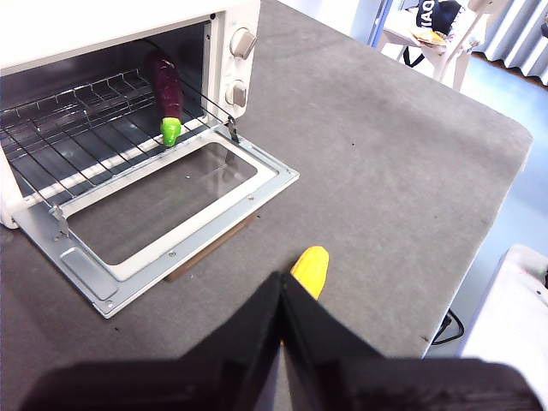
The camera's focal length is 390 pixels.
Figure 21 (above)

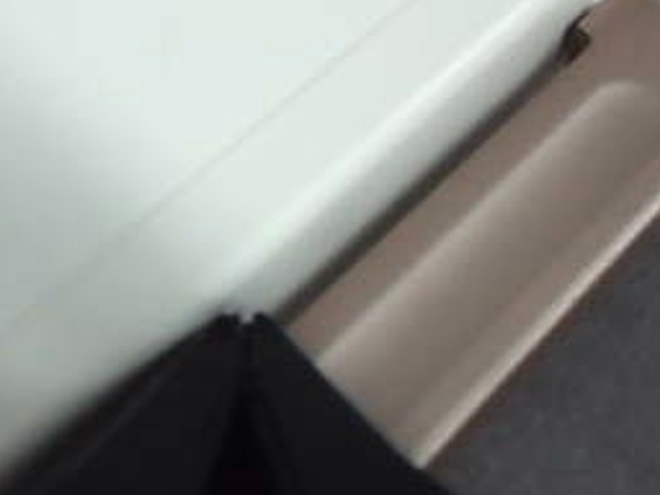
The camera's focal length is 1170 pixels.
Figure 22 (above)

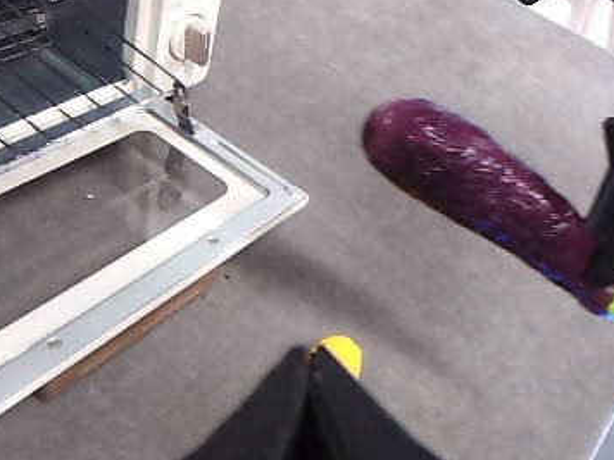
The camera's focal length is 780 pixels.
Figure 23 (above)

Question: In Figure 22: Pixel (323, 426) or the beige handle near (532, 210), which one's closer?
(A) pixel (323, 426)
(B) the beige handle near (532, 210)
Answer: A

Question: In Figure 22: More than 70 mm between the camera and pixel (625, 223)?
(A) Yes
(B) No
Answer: A

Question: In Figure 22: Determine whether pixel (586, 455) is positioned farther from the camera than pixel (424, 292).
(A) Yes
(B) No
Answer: A

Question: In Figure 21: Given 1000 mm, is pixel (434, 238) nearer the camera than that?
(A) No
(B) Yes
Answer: B

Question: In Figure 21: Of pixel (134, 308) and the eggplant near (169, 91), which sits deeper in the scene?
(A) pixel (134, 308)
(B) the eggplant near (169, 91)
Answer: B

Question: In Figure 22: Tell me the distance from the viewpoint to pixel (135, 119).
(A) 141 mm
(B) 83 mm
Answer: A

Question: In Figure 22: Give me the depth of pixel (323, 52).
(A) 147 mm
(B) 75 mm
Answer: A

